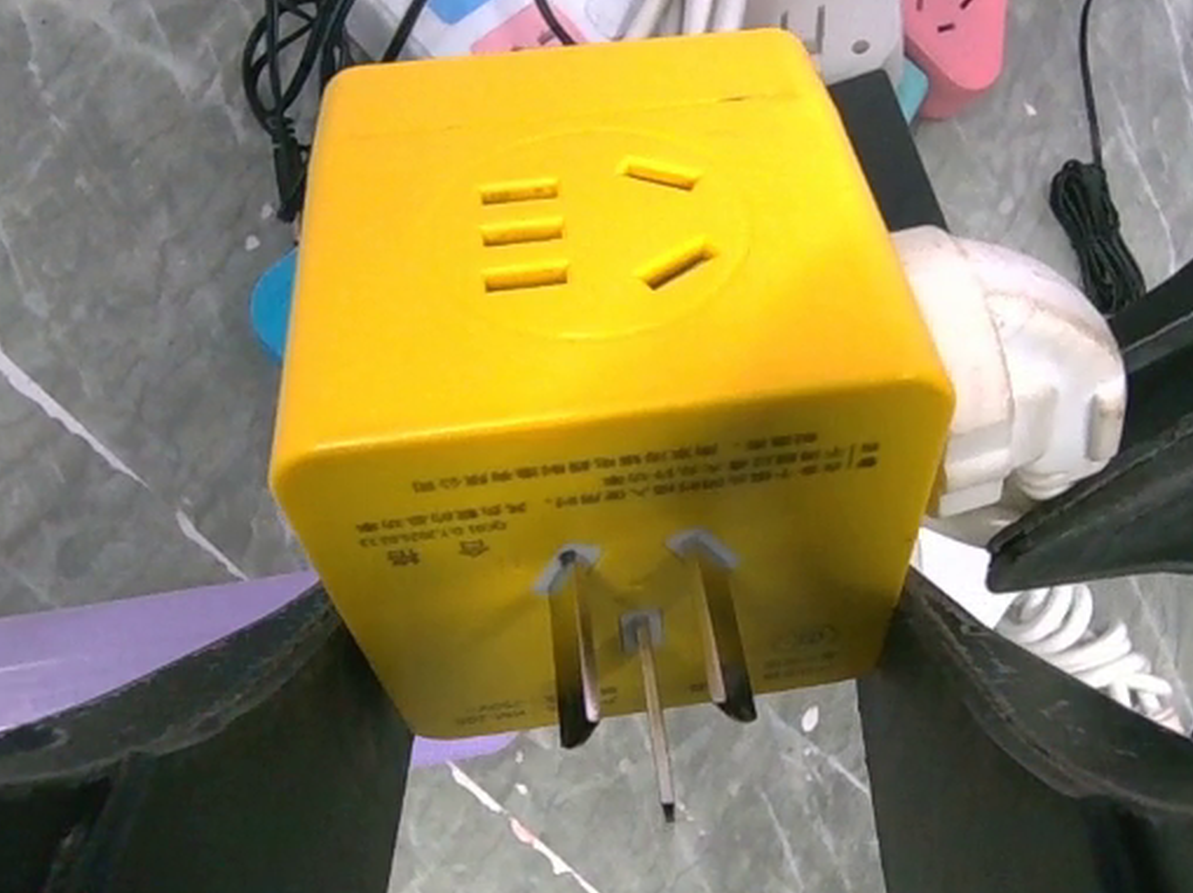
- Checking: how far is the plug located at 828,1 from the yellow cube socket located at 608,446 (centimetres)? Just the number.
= 29.9
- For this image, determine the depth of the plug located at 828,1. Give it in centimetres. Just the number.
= 34.0
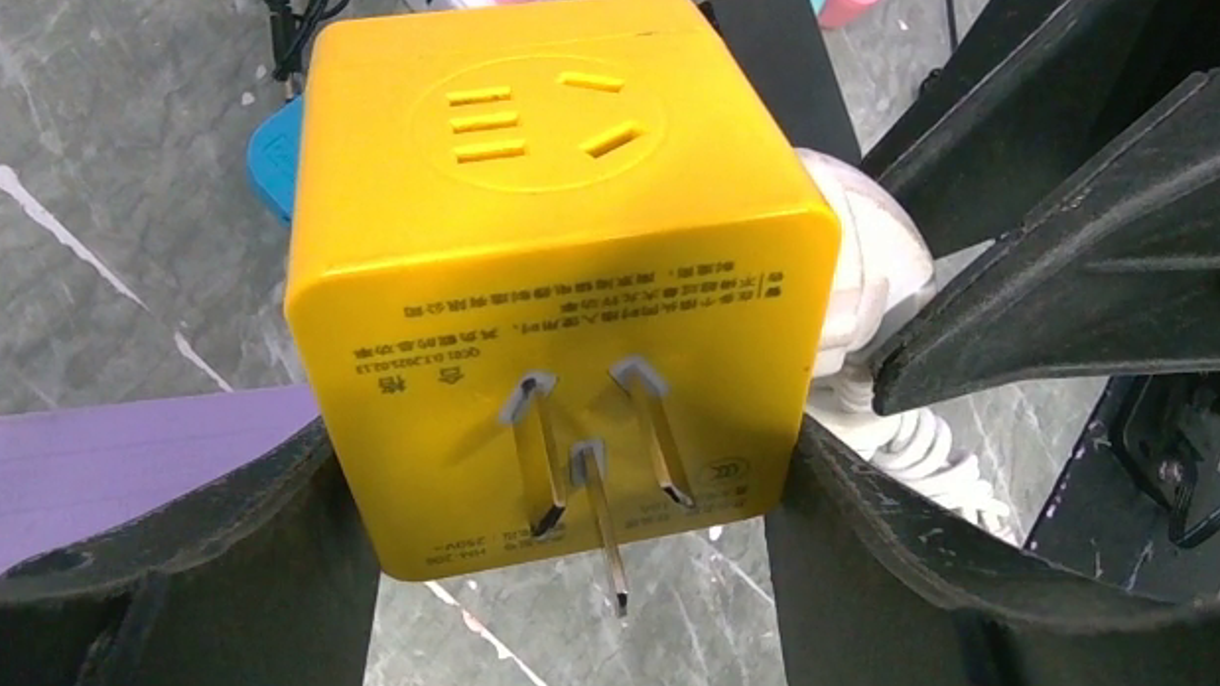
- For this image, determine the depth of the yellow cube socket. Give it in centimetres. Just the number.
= 8.6
